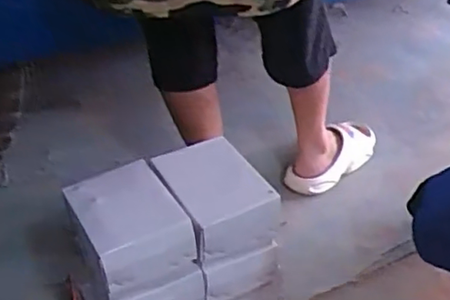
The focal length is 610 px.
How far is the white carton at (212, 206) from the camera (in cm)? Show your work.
Edges: (197, 143), (252, 250)
Real span ≈ 18.6 cm
Span in pixels = sqrt((252 - 197)^2 + (250 - 143)^2) = 120 px
Depth = focal length * real span / span in pixels = 610 * 18.6 / 120 = 94.5 cm
